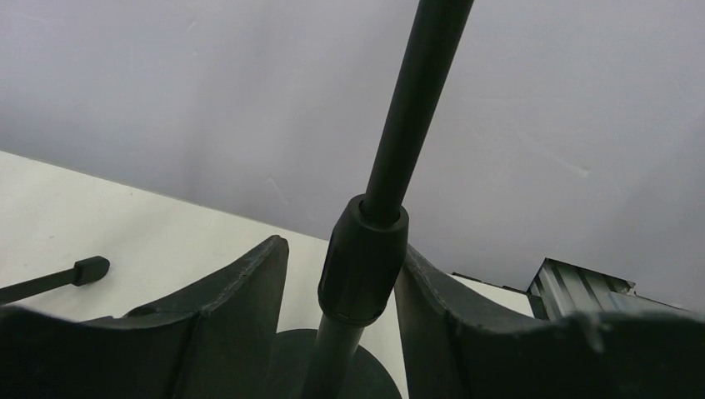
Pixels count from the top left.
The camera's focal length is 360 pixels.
the surface at (531, 48) compared to the surface at (132, 122), nearer: The surface at (531, 48)
the surface at (665, 37) camera range: 0.263 m
the surface at (496, 107) depth from viewpoint: 0.303 m
estimated 3D distance, the surface at (531, 48) to the surface at (665, 37): 0.092 m
farther item, the surface at (667, 301) vs the surface at (162, 65): The surface at (667, 301)
the surface at (658, 201) distance from lens: 0.324 m
